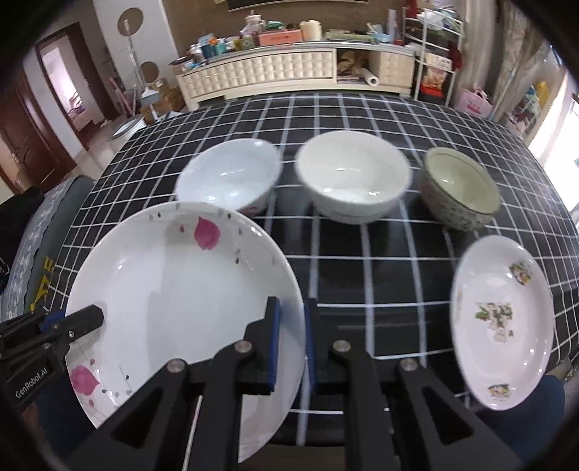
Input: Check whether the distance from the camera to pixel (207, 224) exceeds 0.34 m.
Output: No.
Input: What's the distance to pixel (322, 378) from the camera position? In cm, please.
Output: Around 6.2 cm.
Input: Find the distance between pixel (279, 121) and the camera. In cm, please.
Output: Around 32.9 cm.
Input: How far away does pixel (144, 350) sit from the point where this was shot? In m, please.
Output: Around 0.114 m.
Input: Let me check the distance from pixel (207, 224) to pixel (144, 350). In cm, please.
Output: Around 9.9 cm.
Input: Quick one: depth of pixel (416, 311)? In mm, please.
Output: Around 161 mm.
